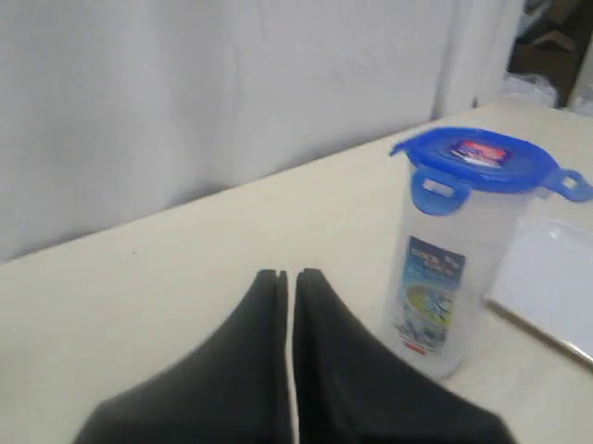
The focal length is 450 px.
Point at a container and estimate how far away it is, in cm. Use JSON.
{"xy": [476, 178], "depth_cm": 25.6}
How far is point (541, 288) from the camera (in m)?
0.443
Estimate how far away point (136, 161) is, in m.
0.506
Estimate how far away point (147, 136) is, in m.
0.502
